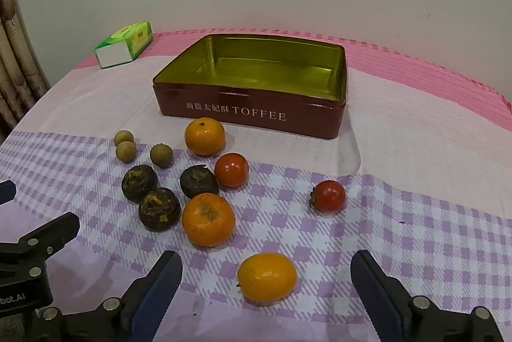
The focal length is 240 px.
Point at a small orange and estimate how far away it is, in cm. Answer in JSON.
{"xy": [267, 277], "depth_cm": 15.0}
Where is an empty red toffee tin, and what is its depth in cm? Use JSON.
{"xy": [253, 113], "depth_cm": 25.9}
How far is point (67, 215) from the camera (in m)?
0.120
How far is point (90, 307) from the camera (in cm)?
15.1
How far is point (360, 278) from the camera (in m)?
0.098
